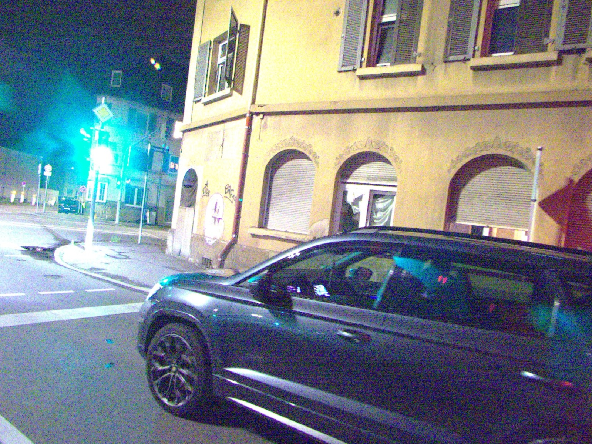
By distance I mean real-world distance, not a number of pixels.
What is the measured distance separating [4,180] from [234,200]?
246 ft

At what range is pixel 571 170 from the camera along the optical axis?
5748 mm

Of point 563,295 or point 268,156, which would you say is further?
point 268,156

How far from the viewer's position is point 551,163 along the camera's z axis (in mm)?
5864

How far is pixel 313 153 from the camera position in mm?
7933

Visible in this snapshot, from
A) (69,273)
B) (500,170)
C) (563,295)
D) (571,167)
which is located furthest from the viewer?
(69,273)

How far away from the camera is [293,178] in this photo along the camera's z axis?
8.43m

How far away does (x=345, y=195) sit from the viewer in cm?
820

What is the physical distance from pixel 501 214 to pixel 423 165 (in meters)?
1.59

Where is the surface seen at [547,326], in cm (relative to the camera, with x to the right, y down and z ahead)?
(199, 80, 285)

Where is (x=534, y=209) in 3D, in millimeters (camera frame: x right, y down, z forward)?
(3652, -182, 5552)

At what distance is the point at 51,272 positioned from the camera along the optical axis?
25.0ft

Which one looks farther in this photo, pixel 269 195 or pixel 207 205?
pixel 207 205

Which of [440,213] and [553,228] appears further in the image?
[440,213]

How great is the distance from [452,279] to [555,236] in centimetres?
497

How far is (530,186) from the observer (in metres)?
6.17

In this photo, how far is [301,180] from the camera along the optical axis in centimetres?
828

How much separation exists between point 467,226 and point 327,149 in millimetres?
3260

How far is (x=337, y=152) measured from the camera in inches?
300

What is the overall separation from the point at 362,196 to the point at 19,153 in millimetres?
79959

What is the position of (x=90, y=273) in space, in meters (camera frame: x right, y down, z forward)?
(-4.49, 1.09, 8.02)

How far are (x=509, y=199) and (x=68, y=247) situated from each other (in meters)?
11.6

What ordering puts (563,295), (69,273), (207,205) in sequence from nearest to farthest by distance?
(563,295), (69,273), (207,205)
